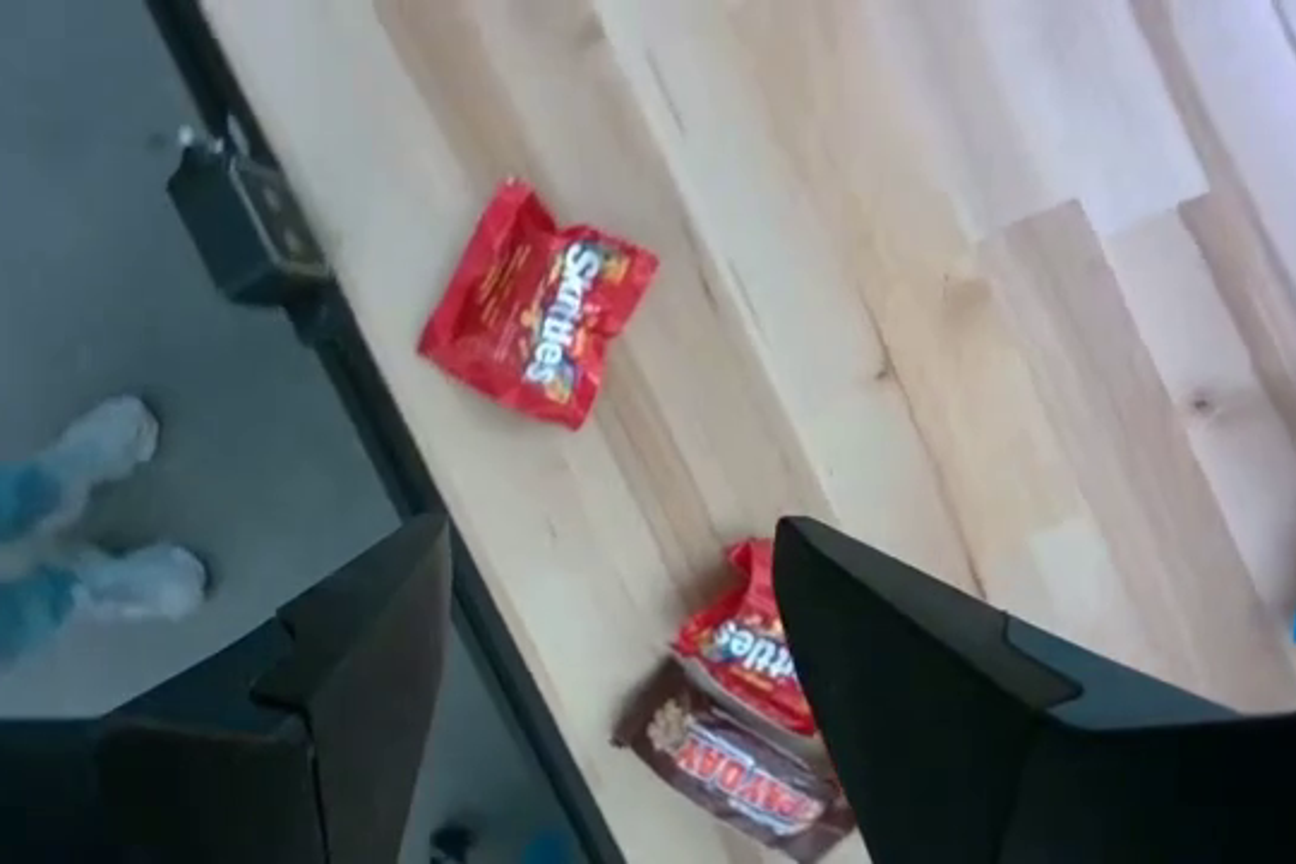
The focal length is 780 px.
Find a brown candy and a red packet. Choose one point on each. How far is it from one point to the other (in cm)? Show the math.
Brown candy: at (740, 766), depth ≈ 30.0 cm
Red packet: at (536, 298), depth ≈ 29.7 cm
Gap in the image plane ≈ 19.6 cm
Depth gap = 30.0 - 29.7 = 0.3 cm
Distance = √(gap in the image plane² + depth gap²) = √(19.6² + 0.3²) = 19.6 cm
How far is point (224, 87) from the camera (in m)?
0.319
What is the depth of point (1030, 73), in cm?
29.1
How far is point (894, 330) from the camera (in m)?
0.304
